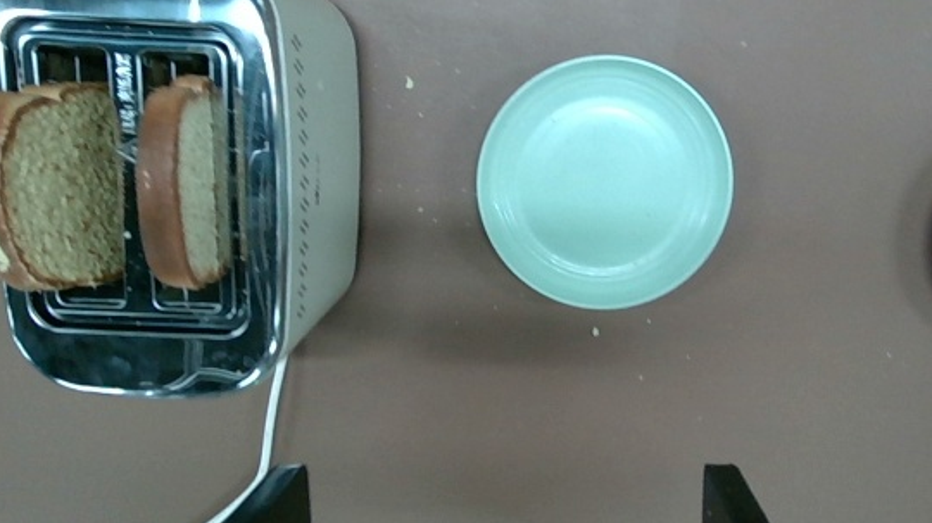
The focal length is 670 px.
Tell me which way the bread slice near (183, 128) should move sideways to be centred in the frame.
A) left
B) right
B) right
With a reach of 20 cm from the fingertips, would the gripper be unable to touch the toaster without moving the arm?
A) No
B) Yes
B) Yes
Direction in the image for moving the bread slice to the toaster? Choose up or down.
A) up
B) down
A) up
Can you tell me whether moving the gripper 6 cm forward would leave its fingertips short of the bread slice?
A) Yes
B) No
A) Yes
